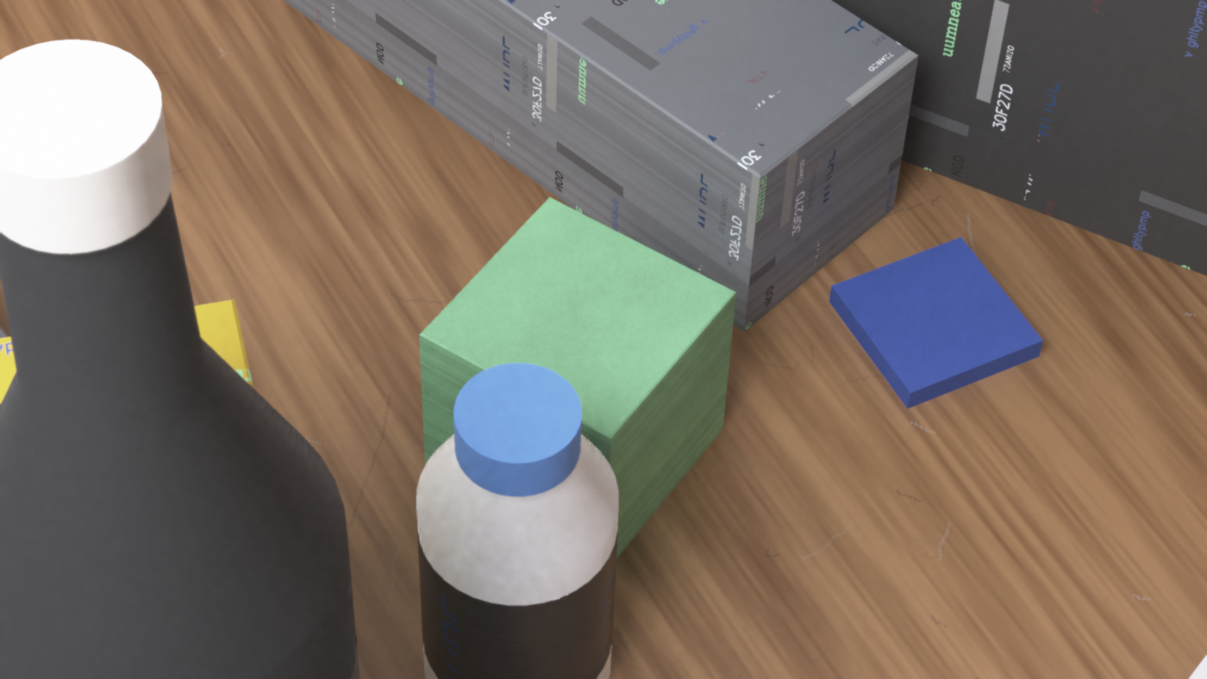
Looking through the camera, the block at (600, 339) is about 68.9 cm away.
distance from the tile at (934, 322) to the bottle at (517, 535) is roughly 19.6 cm
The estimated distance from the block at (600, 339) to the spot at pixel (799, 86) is 10.6 cm.
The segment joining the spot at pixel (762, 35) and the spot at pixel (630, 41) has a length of 3.8 cm.
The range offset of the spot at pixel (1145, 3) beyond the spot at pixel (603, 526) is 9.8 cm.
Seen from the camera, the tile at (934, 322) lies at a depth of 76.6 cm.
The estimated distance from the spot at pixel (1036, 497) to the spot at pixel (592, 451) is 16.1 cm.
